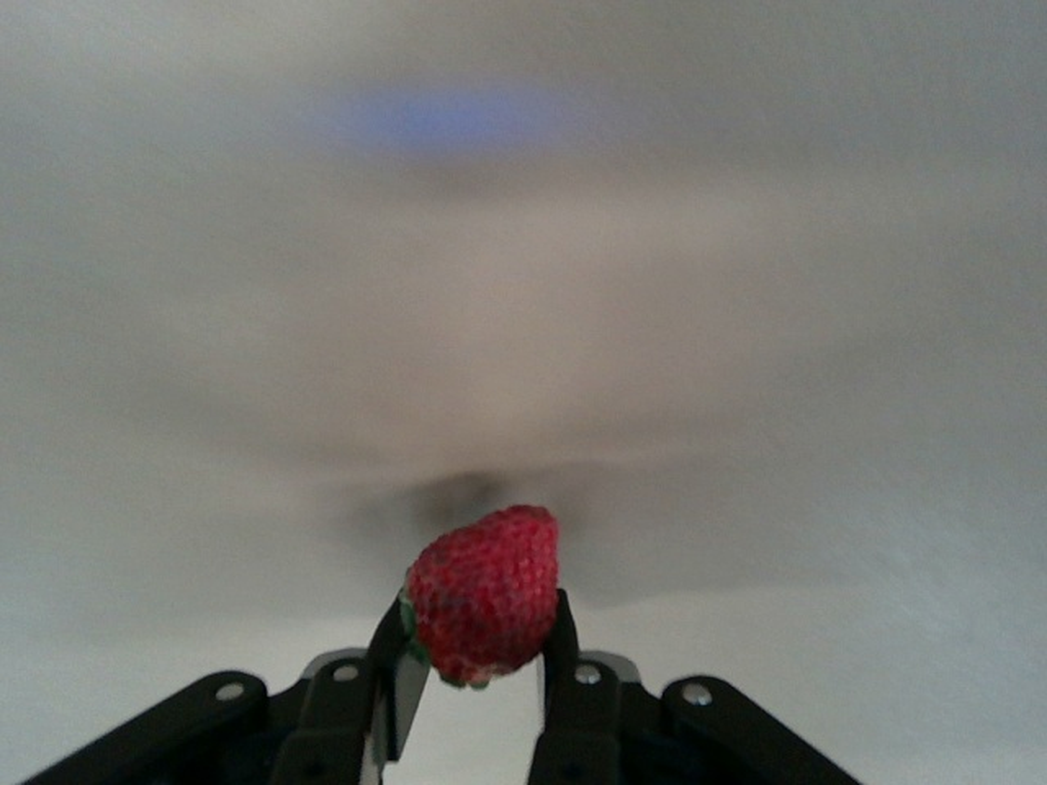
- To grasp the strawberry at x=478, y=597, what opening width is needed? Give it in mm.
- ~34 millimeters
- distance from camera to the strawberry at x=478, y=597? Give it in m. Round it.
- ~0.13 meters
